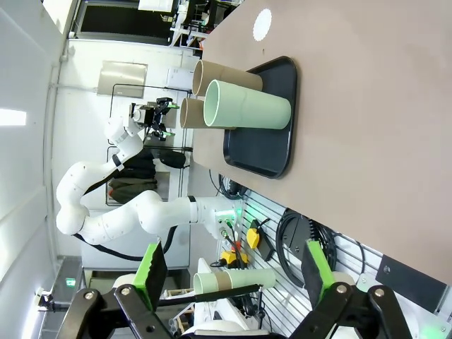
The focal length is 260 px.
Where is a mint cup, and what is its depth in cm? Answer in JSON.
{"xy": [233, 105], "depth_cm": 43.4}
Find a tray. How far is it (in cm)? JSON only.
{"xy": [259, 151], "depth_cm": 61.1}
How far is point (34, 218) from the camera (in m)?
2.880
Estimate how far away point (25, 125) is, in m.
2.580
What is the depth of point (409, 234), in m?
0.252
